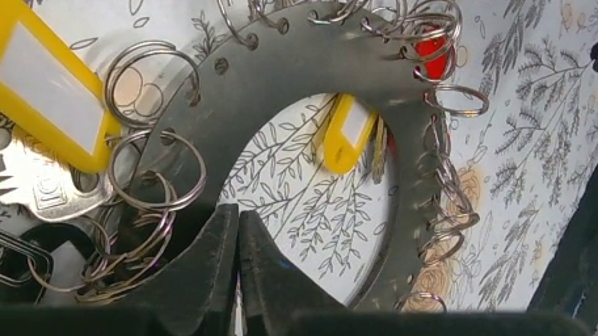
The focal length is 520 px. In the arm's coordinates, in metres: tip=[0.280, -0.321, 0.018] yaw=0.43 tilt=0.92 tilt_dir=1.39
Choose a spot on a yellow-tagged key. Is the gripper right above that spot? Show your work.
Yellow-tagged key: pixel (8, 57)
Going straight down, the gripper lands at: (228, 215)
Gap right in the image ≈ -0.061 m
Gap up in the image ≈ 0.044 m
Image right, in the arm's axes = (cos(yaw), sin(yaw)) = (cos(0.43), sin(0.43)) = (0.909, 0.417)
Image up, in the arm's axes = (-sin(yaw), cos(yaw)) = (-0.417, 0.909)
Move = gap right · image right + gap up · image up = -0.061 · (0.909, 0.417) + 0.044 · (-0.417, 0.909) = (-0.074, 0.015) m
Target = tip + move = (0.280, -0.321) + (-0.074, 0.015) = (0.206, -0.306) m
Length of the move = √((-0.074)² + 0.015²) = 0.076 m
Lined up (within 0.02 m)? 0.076 ≥ 0.02, so no
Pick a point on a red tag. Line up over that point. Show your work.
Red tag: pixel (425, 47)
Going straight down, the gripper lands at: (228, 215)
Gap right in the image ≈ 0.078 m
Gap up in the image ≈ 0.051 m
Image right, in the arm's axes = (cos(yaw), sin(yaw)) = (cos(0.43), sin(0.43)) = (0.909, 0.417)
Image up, in the arm's axes = (-sin(yaw), cos(yaw)) = (-0.417, 0.909)
Move = gap right · image right + gap up · image up = 0.078 · (0.909, 0.417) + 0.051 · (-0.417, 0.909) = (0.050, 0.079) m
Target = tip + move = (0.280, -0.321) + (0.050, 0.079) = (0.330, -0.242) m
Length of the move = √(0.050² + 0.079²) = 0.093 m
Lined up to begin with (within 0.02 m)? 0.093 ≥ 0.02, so no
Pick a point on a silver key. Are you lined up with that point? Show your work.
Silver key: pixel (17, 175)
Going straight down, the gripper lands at: (228, 215)
Gap right in the image ≈ -0.058 m
Gap up in the image ≈ 0.019 m
Image right, in the arm's axes = (cos(yaw), sin(yaw)) = (cos(0.43), sin(0.43)) = (0.909, 0.417)
Image up, in the arm's axes = (-sin(yaw), cos(yaw)) = (-0.417, 0.909)
Move = gap right · image right + gap up · image up = -0.058 · (0.909, 0.417) + 0.019 · (-0.417, 0.909) = (-0.061, -0.007) m
Target = tip + move = (0.280, -0.321) + (-0.061, -0.007) = (0.219, -0.328) m
Length of the move = √((-0.061)² + (-0.007)²) = 0.061 m
Lined up (within 0.02 m)? 0.061 ≥ 0.02, so no
